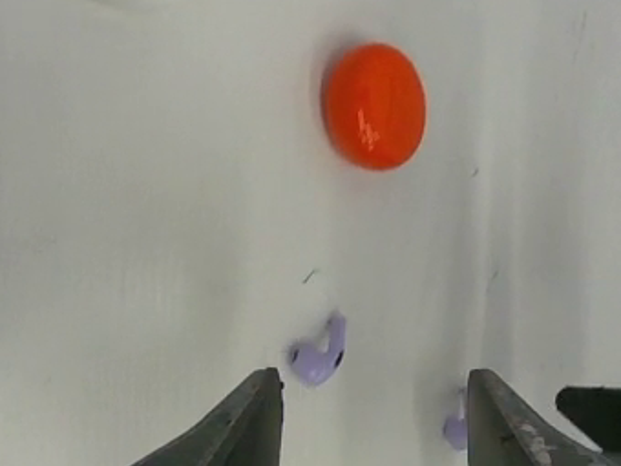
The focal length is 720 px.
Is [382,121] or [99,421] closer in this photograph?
[99,421]

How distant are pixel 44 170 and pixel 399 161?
0.136 metres

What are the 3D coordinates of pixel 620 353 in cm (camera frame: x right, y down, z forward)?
(22.8, 8.8, 49.9)

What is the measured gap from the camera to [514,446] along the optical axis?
0.320 ft

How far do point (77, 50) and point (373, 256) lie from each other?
0.143 m

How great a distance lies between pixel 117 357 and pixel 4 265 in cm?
4.3

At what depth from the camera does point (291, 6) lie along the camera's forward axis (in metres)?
0.267

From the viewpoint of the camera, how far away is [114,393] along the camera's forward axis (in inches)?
8.62

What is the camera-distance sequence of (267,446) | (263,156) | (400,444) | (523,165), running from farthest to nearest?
(523,165) → (400,444) → (263,156) → (267,446)

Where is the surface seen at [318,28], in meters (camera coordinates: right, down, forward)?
(0.004, -0.077, 0.277)

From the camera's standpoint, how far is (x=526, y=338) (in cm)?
39.9

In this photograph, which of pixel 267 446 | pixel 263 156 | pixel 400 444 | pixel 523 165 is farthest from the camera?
pixel 523 165

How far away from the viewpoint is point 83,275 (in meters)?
0.212

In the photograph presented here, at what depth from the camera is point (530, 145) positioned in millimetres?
395

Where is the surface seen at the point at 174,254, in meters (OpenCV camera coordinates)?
(-0.043, 0.007, 0.233)

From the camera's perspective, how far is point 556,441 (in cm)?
9.9

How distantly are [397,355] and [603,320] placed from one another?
232 millimetres

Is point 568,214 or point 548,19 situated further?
point 568,214

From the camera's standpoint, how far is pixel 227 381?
0.249 m

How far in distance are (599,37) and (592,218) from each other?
0.117 metres

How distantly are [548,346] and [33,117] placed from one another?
323 mm

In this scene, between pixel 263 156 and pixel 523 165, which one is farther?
pixel 523 165

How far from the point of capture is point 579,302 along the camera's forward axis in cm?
44.9
